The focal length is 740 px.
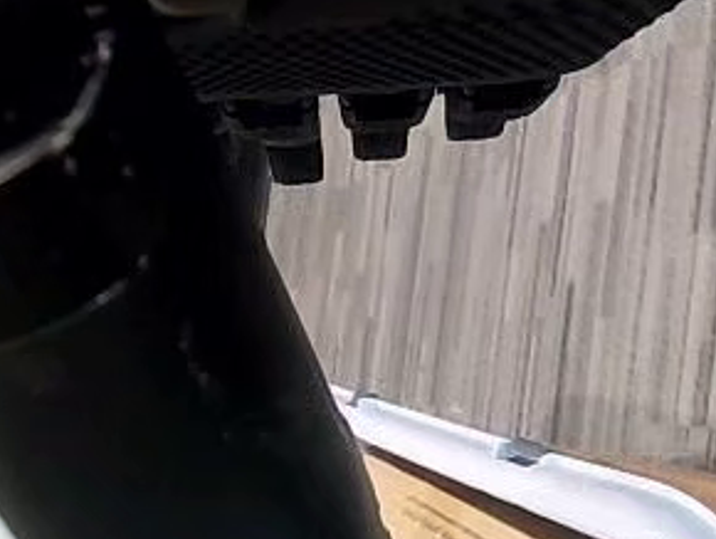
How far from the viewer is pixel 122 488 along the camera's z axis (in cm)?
5.5

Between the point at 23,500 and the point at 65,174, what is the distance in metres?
0.027

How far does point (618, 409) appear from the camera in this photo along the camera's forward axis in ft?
2.870

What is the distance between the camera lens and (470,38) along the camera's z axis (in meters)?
0.065

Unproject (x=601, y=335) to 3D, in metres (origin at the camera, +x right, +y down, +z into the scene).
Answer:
(0.291, 0.081, 0.920)

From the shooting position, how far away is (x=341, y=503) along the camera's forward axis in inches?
2.57

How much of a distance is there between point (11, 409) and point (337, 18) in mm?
38

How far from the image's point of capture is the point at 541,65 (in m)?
0.072

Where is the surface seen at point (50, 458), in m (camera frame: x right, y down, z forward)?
(-0.023, 0.014, 0.054)

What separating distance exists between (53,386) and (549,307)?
0.989 m

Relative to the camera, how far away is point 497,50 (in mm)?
68

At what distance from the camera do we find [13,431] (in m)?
0.052

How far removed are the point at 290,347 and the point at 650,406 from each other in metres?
0.855

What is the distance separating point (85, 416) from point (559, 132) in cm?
106.9

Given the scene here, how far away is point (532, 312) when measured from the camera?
1.026m

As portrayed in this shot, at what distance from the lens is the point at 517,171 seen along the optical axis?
3.660ft

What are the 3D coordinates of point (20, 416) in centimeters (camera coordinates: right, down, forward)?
(-2.5, 1.1, 5.2)
